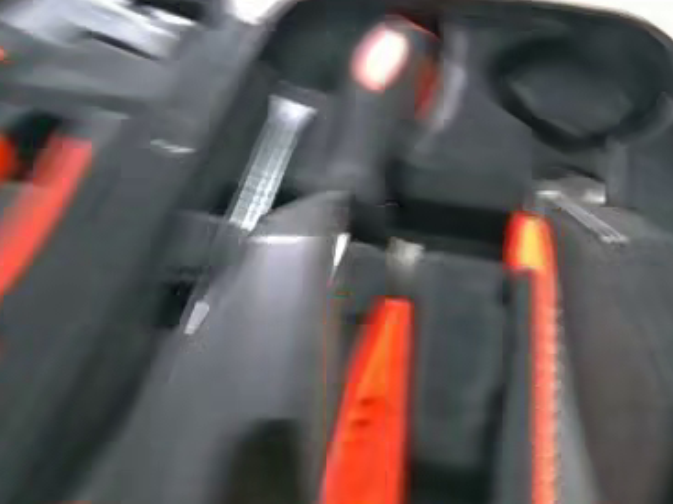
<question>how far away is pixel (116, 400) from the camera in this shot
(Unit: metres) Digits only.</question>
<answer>0.160</answer>
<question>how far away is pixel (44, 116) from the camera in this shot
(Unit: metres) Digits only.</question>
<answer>0.216</answer>
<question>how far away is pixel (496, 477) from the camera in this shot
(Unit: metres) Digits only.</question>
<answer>0.143</answer>
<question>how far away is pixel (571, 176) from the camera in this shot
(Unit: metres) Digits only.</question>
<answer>0.197</answer>
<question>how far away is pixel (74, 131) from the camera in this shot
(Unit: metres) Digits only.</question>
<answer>0.209</answer>
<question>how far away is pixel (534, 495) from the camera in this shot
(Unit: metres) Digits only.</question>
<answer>0.137</answer>
